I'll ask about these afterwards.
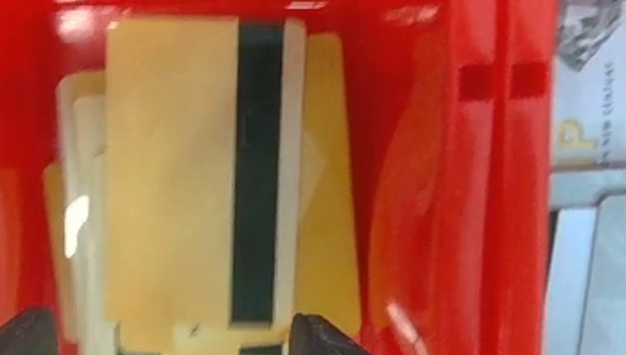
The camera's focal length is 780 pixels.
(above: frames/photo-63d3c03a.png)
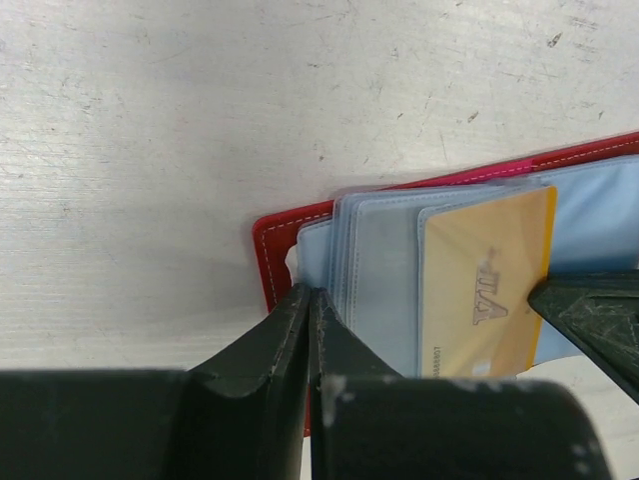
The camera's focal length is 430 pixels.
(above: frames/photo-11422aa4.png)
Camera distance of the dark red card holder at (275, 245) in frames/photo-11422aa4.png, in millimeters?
Depth: 141 mm.

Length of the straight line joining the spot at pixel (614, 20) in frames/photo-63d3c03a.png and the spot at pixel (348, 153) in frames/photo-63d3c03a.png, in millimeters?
82 mm or so.

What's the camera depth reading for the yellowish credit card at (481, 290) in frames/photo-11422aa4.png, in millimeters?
The yellowish credit card at (481, 290) in frames/photo-11422aa4.png sits about 162 mm away.

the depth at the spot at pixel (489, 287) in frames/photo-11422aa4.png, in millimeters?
Estimated at 163 mm.

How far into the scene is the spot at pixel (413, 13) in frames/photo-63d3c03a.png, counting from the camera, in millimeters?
It's about 178 mm away.

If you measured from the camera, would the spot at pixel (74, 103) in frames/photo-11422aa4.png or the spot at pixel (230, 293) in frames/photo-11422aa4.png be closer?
Going with the spot at pixel (74, 103) in frames/photo-11422aa4.png.

